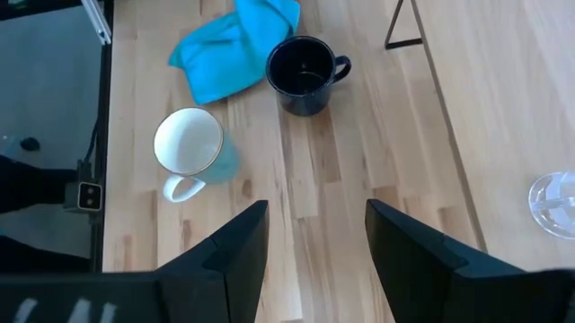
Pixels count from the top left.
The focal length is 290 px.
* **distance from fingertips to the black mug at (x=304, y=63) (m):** 0.415
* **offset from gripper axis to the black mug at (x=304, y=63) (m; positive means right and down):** (0.007, -0.039)
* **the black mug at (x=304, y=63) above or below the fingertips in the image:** above
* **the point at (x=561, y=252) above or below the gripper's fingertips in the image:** below
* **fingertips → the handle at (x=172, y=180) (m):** 0.331
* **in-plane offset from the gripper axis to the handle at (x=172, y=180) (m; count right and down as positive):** (-0.173, 0.106)
